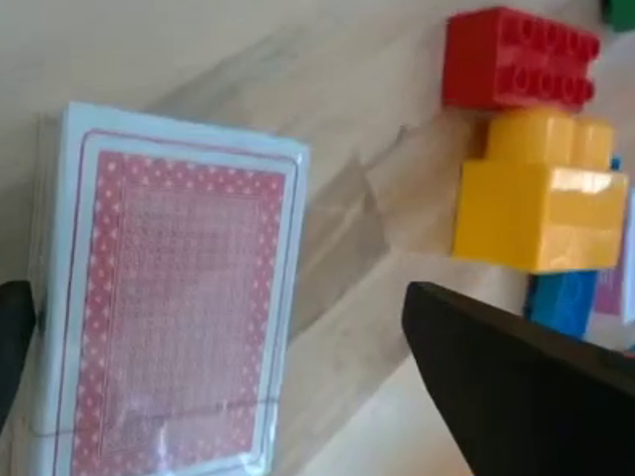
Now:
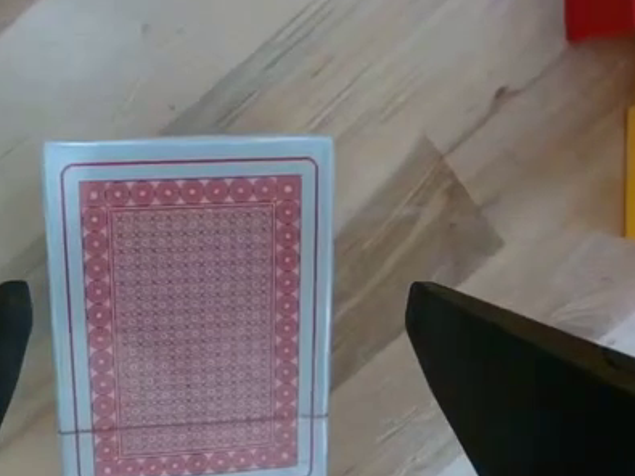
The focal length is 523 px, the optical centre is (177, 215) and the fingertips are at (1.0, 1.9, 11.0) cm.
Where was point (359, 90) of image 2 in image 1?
[312, 108]
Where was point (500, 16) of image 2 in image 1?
[409, 73]
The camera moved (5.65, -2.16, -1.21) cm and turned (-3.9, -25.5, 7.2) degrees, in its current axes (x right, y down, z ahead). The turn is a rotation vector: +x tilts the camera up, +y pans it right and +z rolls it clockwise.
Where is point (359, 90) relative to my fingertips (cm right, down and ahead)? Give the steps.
Match in image 1: (312, 108)
Lens distortion: small
Corrected for the turn = (312, 108) rotated by (3.9, 25.5, -7.2) degrees = (598, -1)
Disparity in x = 598 - 359 = 239 px
Pixels from centre = 598 - 177 = 421 px
Depth = (focal length * move right - pixels from centre * move ahead) / disparity = (523 * 5.65 - 421 * (-1.21)) / 239 = (2954.95 - (-509.41)) / 239 = 3464.36 / 239 = 14.5 cm
Right of the camera = (x - centre x) * depth / focal length = (359 - 177) * 14.5 / 523 = 5.0 cm
Down from the camera = (y - centre y) * depth / focal length = (90 - 215) * 14.5 / 523 = -3.5 cm
From the fingertips = (right, down, depth) - fingertips = (5.0, -3.5, 14.5) - (1.0, 1.9, 11.0) = (4.0, -5.4, 3.5) cm
Between the fingers? no
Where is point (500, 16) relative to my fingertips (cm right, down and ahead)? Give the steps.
Match in image 1: (409, 73)
Lens distortion: small
Corrected for the turn = (409, 73) rotated by (3.9, 25.5, -7.2) degrees = (765, -91)
Disparity in x = 765 - 500 = 265 px
Pixels from centre = 765 - 177 = 588 px
Depth = (focal length * move right - pixels from centre * move ahead) / disparity = (523 * 5.65 - 588 * (-1.21)) / 265 = (2954.95 - (-711.48)) / 265 = 3666.43 / 265 = 13.8 cm
Right of the camera ≈ 8.7 cm
Down from the camera ≈ -5.3 cm
From the fingertips = (right, down, depth) - fingertips = (8.7, -5.3, 13.8) - (1.0, 1.9, 11.0) = (7.7, -7.2, 2.8) cm
Between the fingers? no
